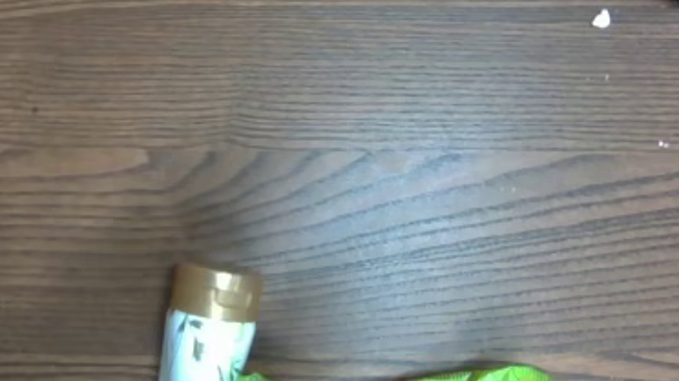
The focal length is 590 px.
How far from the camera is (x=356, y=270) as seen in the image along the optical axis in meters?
0.352

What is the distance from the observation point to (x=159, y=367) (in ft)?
1.098

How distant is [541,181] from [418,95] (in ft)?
0.296

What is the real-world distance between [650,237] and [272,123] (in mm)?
238

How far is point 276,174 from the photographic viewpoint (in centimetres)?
35.4

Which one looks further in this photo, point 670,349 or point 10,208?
point 670,349

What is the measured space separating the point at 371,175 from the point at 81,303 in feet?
0.616

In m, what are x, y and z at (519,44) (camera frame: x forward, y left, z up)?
(0.377, -0.109, 0.089)

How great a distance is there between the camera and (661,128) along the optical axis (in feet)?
1.244

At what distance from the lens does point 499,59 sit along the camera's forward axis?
0.375 meters

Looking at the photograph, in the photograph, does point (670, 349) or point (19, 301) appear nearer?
point (19, 301)

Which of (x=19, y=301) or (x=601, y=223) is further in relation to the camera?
(x=601, y=223)

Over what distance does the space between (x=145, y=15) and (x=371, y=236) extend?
19.2 cm

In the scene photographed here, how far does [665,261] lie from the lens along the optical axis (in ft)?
1.215

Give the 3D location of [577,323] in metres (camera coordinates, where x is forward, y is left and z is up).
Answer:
(0.361, -0.141, -0.080)

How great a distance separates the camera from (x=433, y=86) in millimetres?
369

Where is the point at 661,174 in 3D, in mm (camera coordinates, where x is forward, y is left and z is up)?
(376, -195, 9)

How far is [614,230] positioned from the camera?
370 mm

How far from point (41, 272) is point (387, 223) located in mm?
208

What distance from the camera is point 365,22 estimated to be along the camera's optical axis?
370 mm

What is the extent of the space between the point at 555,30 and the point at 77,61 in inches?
11.54
